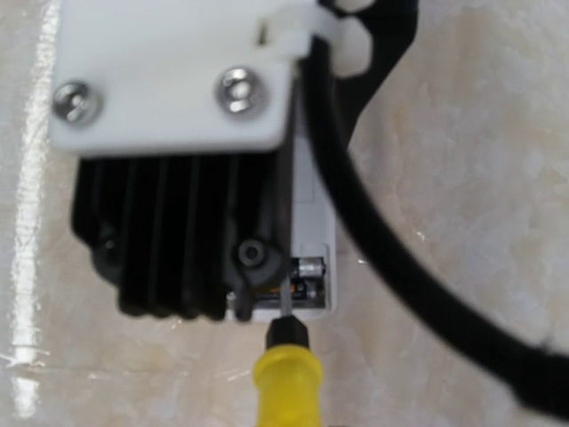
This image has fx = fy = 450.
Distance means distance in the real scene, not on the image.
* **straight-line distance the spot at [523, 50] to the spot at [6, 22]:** 268mm
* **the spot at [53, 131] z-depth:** 62mm
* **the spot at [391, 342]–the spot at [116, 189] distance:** 181mm
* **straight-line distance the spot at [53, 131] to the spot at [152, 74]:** 17mm
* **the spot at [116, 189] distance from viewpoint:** 66mm
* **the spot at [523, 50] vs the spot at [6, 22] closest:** the spot at [6, 22]
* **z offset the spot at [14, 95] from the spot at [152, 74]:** 119mm
